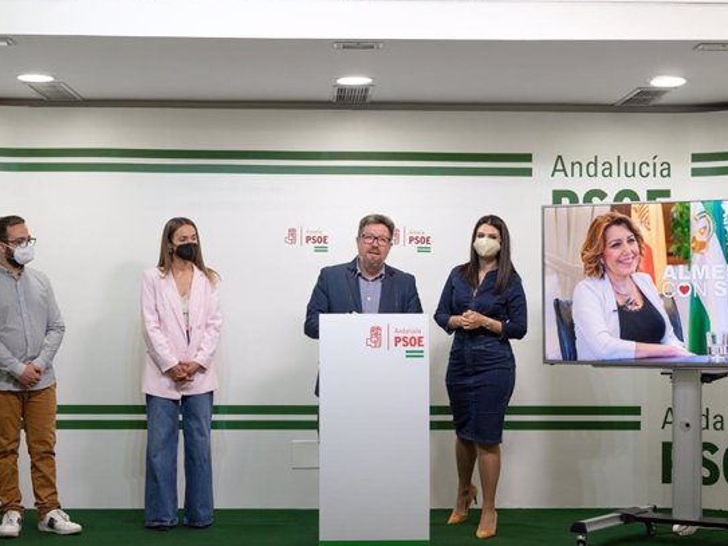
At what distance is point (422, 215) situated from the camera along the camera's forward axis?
6672 millimetres

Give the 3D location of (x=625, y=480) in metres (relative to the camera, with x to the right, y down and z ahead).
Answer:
(1.62, 1.29, 6.61)

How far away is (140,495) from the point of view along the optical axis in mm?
6549

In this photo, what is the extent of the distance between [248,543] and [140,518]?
0.97 metres

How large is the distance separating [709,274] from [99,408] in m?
3.66

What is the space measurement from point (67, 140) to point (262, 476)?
7.87 ft

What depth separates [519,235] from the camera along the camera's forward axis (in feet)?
21.9

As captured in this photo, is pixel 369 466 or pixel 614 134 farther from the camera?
pixel 614 134

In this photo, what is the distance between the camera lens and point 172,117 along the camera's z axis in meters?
6.66

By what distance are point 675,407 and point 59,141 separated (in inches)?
156

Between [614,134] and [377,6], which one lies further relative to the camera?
[614,134]

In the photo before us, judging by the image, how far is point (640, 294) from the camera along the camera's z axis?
5.37 metres

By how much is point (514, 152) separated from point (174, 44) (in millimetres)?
2350

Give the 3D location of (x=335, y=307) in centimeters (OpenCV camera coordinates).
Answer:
(-15, 18, 562)

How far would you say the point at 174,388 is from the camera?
5.96 metres

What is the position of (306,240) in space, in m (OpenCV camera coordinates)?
(-0.36, -0.20, 6.64)

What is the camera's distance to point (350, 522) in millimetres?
4715

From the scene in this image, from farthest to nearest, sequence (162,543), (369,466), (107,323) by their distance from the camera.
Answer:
1. (107,323)
2. (162,543)
3. (369,466)

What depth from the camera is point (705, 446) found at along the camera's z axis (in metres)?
6.60

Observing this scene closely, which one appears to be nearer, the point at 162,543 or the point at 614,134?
the point at 162,543

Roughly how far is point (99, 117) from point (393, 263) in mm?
2029

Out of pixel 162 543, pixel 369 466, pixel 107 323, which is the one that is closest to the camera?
pixel 369 466

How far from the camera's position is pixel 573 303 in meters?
5.49
